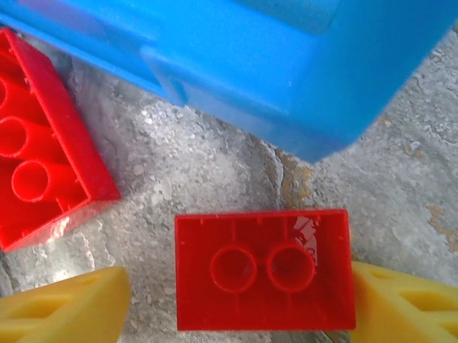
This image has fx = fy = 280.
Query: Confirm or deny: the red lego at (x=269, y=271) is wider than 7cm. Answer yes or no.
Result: No
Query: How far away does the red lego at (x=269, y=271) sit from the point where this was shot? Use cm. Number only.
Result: 7.6
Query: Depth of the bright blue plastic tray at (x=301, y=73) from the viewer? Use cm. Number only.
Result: 4.6
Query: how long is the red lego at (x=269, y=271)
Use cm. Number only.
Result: 5.0
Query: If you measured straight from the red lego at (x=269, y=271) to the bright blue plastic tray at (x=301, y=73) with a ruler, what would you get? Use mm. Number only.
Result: 53
